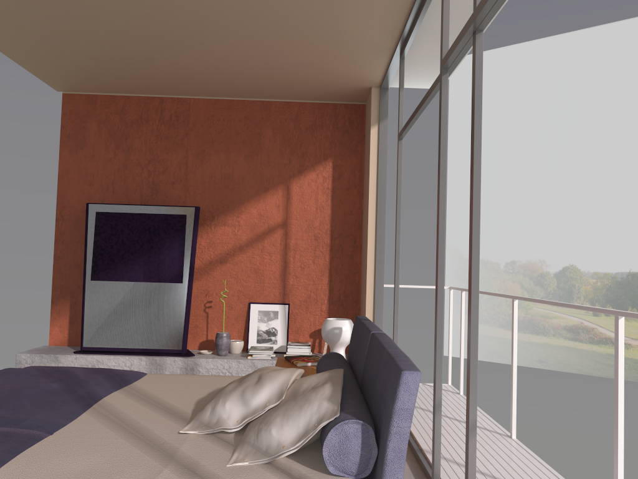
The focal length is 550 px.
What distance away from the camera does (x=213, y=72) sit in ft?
18.1

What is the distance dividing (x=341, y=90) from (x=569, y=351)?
17.8m

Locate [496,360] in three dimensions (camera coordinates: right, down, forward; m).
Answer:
(7.04, 4.80, 21.87)

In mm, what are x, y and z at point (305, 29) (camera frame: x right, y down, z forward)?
(-108, -1696, 4457)

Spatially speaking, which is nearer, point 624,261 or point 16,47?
point 16,47

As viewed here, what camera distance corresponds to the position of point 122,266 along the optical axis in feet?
19.1

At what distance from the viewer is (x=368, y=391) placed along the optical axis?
2.24 metres

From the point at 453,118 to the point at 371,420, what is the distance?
911 inches

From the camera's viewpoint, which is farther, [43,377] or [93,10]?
[93,10]

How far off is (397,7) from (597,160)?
18623 mm

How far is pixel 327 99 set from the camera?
6.32 meters

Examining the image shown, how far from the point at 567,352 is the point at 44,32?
66.3 ft

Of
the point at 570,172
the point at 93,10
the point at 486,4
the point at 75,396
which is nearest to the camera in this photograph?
the point at 486,4

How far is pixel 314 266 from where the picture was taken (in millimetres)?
6302

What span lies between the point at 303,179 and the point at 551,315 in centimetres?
1723

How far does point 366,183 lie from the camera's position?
6.11m

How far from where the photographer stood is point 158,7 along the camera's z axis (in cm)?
417

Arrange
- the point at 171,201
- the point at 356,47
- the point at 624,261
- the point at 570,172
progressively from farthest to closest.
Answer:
the point at 570,172
the point at 624,261
the point at 171,201
the point at 356,47

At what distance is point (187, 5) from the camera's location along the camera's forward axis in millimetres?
4111

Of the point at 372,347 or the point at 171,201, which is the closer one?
the point at 372,347

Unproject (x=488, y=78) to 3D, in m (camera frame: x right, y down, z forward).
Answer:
(6.97, -6.61, 22.76)

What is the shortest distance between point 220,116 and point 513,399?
14.2 feet

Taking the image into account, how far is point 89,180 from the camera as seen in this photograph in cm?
630
